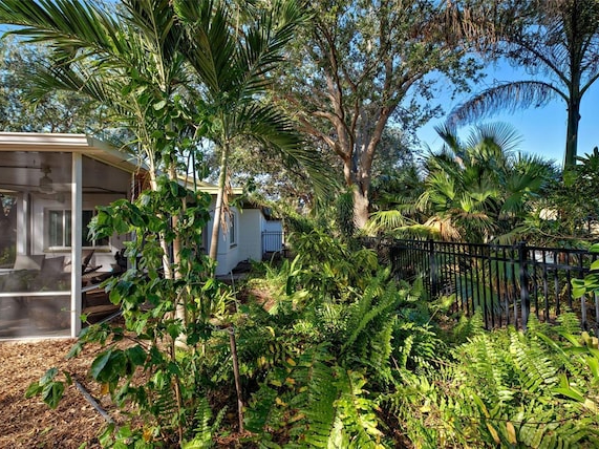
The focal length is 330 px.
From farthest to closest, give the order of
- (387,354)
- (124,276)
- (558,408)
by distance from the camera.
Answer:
(387,354)
(558,408)
(124,276)

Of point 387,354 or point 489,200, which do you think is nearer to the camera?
point 387,354

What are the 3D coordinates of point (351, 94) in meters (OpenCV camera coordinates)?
(1.49, -3.69, 9.40)

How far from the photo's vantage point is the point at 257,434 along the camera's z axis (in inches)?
84.5

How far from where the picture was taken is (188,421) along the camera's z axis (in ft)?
7.32

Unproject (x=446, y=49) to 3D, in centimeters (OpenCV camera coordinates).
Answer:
(371, -442, 838)

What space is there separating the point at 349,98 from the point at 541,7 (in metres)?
4.67

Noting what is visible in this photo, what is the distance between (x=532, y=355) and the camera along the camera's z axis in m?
2.31

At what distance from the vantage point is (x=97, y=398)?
2.85m

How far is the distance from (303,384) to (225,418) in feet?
2.25

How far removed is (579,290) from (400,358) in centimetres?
151

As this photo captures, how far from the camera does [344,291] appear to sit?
4.84 metres

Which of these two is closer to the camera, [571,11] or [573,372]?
[573,372]

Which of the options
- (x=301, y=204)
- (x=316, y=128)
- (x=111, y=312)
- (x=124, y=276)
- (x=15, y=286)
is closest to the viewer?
(x=124, y=276)

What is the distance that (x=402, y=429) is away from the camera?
7.45ft

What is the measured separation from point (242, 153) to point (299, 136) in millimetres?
8517

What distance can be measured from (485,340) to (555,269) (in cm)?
105

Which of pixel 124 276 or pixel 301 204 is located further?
pixel 301 204

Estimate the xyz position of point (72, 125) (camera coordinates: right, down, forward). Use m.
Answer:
(-10.03, -4.39, 14.46)

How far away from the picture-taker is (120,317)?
569cm

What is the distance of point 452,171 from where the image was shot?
264 inches

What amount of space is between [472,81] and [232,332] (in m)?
10.7

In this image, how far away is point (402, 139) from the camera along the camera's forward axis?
19.1 meters
